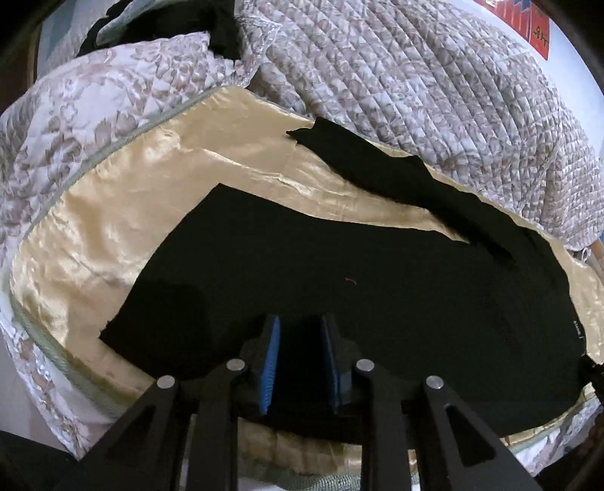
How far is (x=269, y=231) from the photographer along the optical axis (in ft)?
0.542

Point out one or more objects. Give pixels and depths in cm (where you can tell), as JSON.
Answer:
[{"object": "glossy gold satin cover", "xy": [94, 234]}, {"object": "heaped quilt", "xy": [415, 83], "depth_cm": 33.3}]

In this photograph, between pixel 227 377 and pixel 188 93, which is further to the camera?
pixel 188 93

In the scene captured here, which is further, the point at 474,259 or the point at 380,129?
the point at 380,129

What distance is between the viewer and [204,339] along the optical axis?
0.103 m

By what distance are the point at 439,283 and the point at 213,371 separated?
0.564ft

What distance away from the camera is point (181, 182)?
0.181 m

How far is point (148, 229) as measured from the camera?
14.0cm

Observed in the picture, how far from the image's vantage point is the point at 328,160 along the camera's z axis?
0.913ft

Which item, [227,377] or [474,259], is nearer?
[227,377]

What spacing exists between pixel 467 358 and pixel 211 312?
6.65 inches

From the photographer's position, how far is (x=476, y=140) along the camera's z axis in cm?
34.5

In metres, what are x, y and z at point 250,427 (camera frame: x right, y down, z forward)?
(-0.022, 0.075, 0.082)

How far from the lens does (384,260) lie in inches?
6.68

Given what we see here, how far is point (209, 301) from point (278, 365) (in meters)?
0.050

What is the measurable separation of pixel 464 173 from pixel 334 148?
13.93 inches

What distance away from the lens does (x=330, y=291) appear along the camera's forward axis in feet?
0.463

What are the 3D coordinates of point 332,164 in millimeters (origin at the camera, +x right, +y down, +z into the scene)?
(43, -121, 276)
